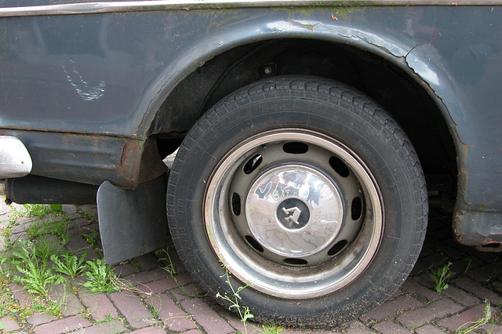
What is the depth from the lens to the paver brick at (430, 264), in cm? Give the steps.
Edge pixels: (410, 273), (447, 259)
Actual size parallel to the image plane ≈ 22.2 cm
Apparent size = √((447 − 410)² + (273 − 259)²) = 40 px
Focal length ≈ 430 px
Depth = focal length × actual size ÷ apparent size = 430 × 22.2 ÷ 40 = 238.7 cm
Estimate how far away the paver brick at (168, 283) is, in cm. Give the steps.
Edge pixels: (141, 289), (188, 275)
Actual size parallel to the image plane ≈ 25.8 cm
Apparent size = √((188 − 141)² + (289 − 275)²) = 49 px
Depth = focal length × actual size ÷ apparent size = 430 × 25.8 ÷ 49 = 226.4 cm
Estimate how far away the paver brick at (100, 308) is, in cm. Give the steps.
Edge pixels: (79, 291), (117, 317)
Actual size parallel to the image plane ≈ 22.1 cm
Apparent size = √((117 − 79)² + (317 − 291)²) = 46 px
Depth = focal length × actual size ÷ apparent size = 430 × 22.1 ÷ 46 = 206.6 cm
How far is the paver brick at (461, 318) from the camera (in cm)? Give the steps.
Edge pixels: (440, 326), (483, 308)
Actual size parallel to the image plane ≈ 21.3 cm
Apparent size = √((483 − 440)² + (326 − 308)²) = 47 px
Depth = focal length × actual size ÷ apparent size = 430 × 21.3 ÷ 47 = 194.9 cm
